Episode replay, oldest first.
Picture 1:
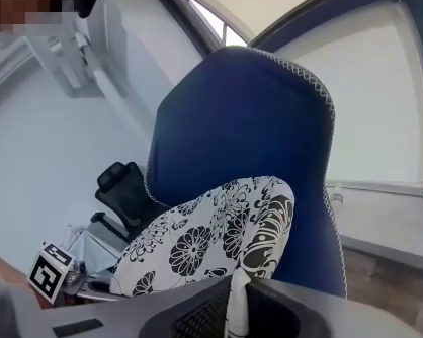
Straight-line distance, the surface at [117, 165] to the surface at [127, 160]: 0.13 meters.
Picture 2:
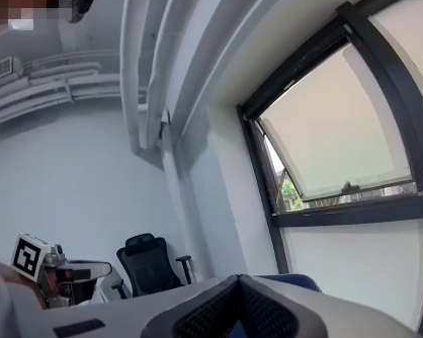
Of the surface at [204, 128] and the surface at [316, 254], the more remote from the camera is the surface at [204, 128].
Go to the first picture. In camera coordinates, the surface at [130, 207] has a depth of 1.34 meters.
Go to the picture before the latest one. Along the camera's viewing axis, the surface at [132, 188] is 1.41 meters out.
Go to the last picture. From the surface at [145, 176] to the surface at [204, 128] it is 0.99 meters.
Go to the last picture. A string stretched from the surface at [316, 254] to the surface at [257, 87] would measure 1.12 meters.
